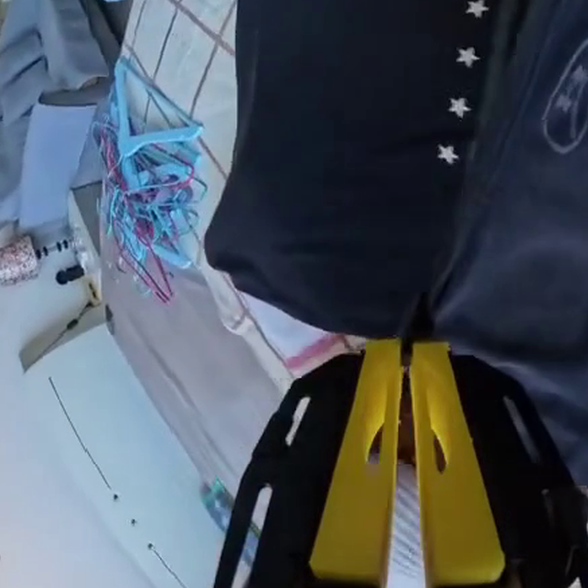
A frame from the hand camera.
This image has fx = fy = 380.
Camera distance of the spot at pixel (141, 456)? Answer in a sentence. Answer: The estimated depth of the spot at pixel (141, 456) from the camera is 7.2 feet.
How far away does the spot at pixel (92, 472) sit from the point where this was shot? Answer in a sentence. Answer: Seen from the camera, the spot at pixel (92, 472) lies at a depth of 6.8 feet.
How far apart are the spot at pixel (92, 472) and the spot at pixel (141, 456) in real space, point to point? Answer in a sentence. Answer: From the spot at pixel (92, 472) to the spot at pixel (141, 456) it is 1.1 feet.
is the spot at pixel (136, 174) closer than 7 feet to the camera
Reply YES or NO. Answer: YES
How far does the camera sit from the spot at pixel (154, 542)? Answer in a sentence. Answer: In this image, the depth of the spot at pixel (154, 542) is roughly 6.5 feet.
3 feet: is the spot at pixel (96, 540) farther than that from the camera? Reply YES or NO. Answer: YES
